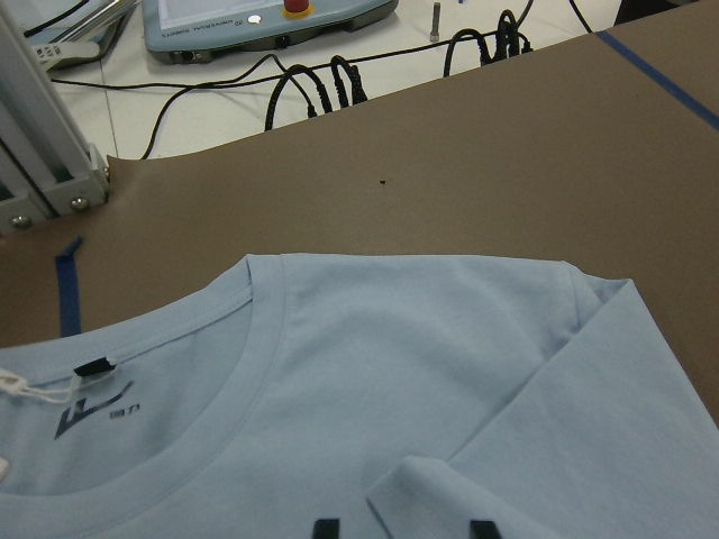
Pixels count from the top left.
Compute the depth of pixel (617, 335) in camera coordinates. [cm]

It's about 24.5 cm away.

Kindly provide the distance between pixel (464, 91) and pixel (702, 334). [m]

About 0.216 m.

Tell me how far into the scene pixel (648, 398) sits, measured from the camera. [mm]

Estimated at 226 mm.

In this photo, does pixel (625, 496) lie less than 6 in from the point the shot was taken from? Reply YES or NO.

NO

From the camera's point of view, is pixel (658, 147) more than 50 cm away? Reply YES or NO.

NO

